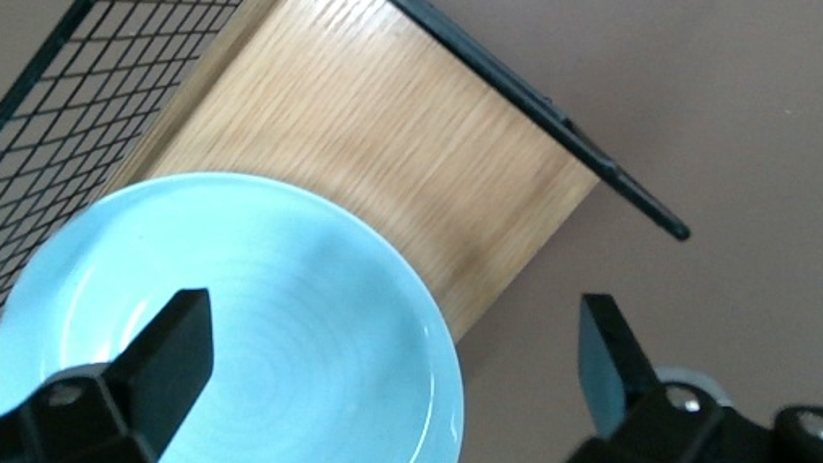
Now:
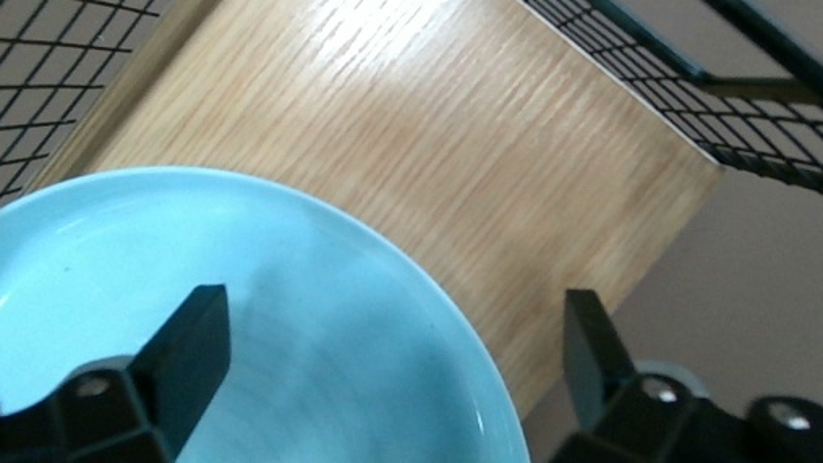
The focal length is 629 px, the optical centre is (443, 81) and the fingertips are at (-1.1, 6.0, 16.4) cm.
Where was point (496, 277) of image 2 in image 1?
[442, 243]
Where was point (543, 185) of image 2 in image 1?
[475, 179]
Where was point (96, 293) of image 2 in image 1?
[161, 255]
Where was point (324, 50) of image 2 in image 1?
[318, 84]
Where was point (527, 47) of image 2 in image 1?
[462, 85]
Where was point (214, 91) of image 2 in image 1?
[240, 113]
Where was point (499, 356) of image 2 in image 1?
[443, 298]
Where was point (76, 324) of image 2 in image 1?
[149, 276]
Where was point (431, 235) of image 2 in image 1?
[397, 213]
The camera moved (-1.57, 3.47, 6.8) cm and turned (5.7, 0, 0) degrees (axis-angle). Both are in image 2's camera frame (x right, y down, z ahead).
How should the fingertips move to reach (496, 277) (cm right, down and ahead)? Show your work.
Match in image 1: (442, 243)
Lens distortion: small
Without the rotation = (442, 243) rotated by (-5.7, 0, 0) degrees = (442, 312)
Shift in x = 442 − 496 = -54 px
Pixels from centre = 442 − 443 = -1 px
Depth = (focal length × move right − pixels from centre × move ahead) / shift = (629 × (-1.57) − (-1) × 6.8) / (-54) = (-987.53 − (-6.8)) / (-54) = -980.73 / (-54) = 18.2 cm
Right of the camera = (x − centre x) × depth / focal length = (496 − 443) × 18.2 / 629 = 1.5 cm
Down from the camera = (y − centre y) × depth / focal length = (277 − 81) × 18.2 / 629 = 5.7 cm
Offset = (right, down, depth) − fingertips = (1.5, 5.7, 18.2) − (-1.1, 6.0, 16.4) = (2.6, -0.3, 1.8) cm
Would closing now pinch that exact spot? no
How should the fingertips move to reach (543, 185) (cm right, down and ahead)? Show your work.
Match in image 1: (475, 179)
Lens distortion: small
Without the rotation = (475, 179) rotated by (-5.7, 0, 0) degrees = (476, 244)
Shift in x = 476 − 543 = -67 px
Pixels from centre = 476 − 443 = 33 px
Depth = (focal length × move right − pixels from centre × move ahead) / shift = (629 × (-1.57) − 33 × 6.8) / (-67) = (-987.53 − 224.4) / (-67) = -1211.93 / (-67) = 18.1 cm
Right of the camera = (x − centre x) × depth / focal length = (543 − 443) × 18.1 / 629 = 2.9 cm
Down from the camera = (y − centre y) × depth / focal length = (185 − 81) × 18.1 / 629 = 3.0 cm
Offset = (right, down, depth) − fingertips = (2.9, 3.0, 18.1) − (-1.1, 6.0, 16.4) = (4.0, -3.0, 1.7) cm
Would closing now pinch that exact spot? no
